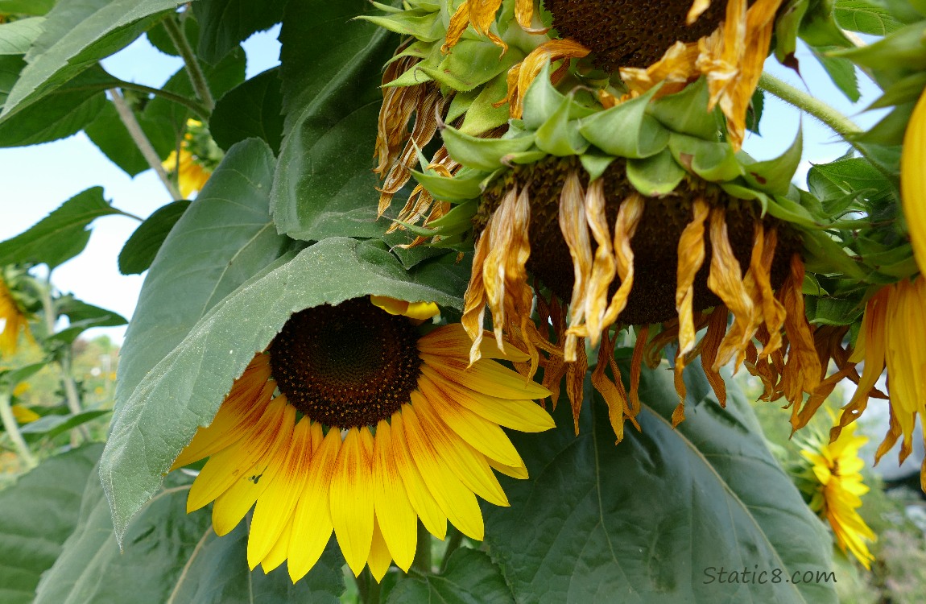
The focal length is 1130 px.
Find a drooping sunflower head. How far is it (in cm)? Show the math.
Location: (631, 241)
Opposite edges: (415, 174), (804, 310)
Size in pixels = sqrt((804 - 415)**2 + (310 - 174)**2) = 412 px
Physical size ~ 14.5 cm
Depth = focal length * physical size / size in pixels = 1130 * 14.5 / 412 = 39.8 cm
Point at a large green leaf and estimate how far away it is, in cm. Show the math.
Location: (236, 345)
Opposite edges: (100, 465), (450, 259)
Size in pixels = sqrt((450 - 100)**2 + (465 - 259)**2) = 406 px
Physical size ~ 15.4 cm
Depth = focal length * physical size / size in pixels = 1130 * 15.4 / 406 = 42.9 cm
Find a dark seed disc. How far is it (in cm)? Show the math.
Location: (345, 363)
Opposite edges: (271, 361), (419, 365)
Size in pixels = sqrt((419 - 271)**2 + (365 - 361)**2) = 148 px
Physical size ~ 7.1 cm
Depth = focal length * physical size / size in pixels = 1130 * 7.1 / 148 = 54.2 cm
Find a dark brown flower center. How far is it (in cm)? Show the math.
Location: (642, 242)
Opposite edges: (479, 209), (787, 262)
Size in pixels = sqrt((787 - 479)**2 + (262 - 209)**2) = 313 px
Physical size ~ 11.2 cm
Depth = focal length * physical size / size in pixels = 1130 * 11.2 / 313 = 40.4 cm
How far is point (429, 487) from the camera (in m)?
0.495
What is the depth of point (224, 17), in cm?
63.4
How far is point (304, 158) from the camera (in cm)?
51.7
